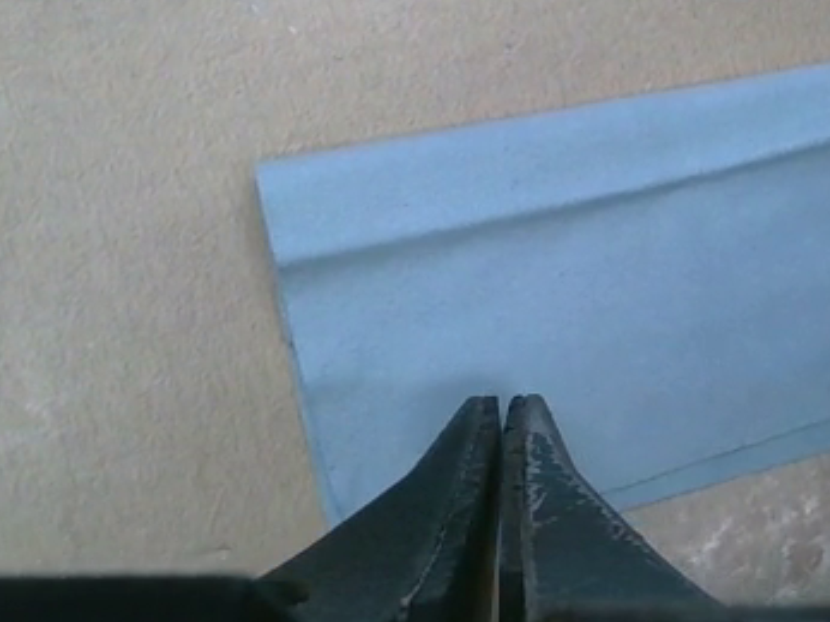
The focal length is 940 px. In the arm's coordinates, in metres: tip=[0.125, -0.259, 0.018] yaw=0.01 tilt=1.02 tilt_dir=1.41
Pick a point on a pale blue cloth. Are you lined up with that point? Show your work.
Pale blue cloth: at (716, 265)
Going straight down, the gripper lands at: (494, 417)
Offset right in the image: about 0.040 m
Offset up in the image: about 0.027 m
Image right, in the arm's axes = (cos(yaw), sin(yaw)) = (cos(0.01), sin(0.01)) = (1.000, 0.010)
Image up, in the arm's axes = (-sin(yaw), cos(yaw)) = (-0.010, 1.000)
Move = offset right * image right + offset up * image up = 0.040 * (1.000, 0.010) + 0.027 * (-0.010, 1.000) = (0.040, 0.027) m
Goal = tip + move = (0.125, -0.259) + (0.040, 0.027) = (0.165, -0.232) m
Length of the move = sqrt(0.040^2 + 0.027^2) = 0.048 m
Lined up (within 0.02 m)? 0.048 >= 0.02, so no
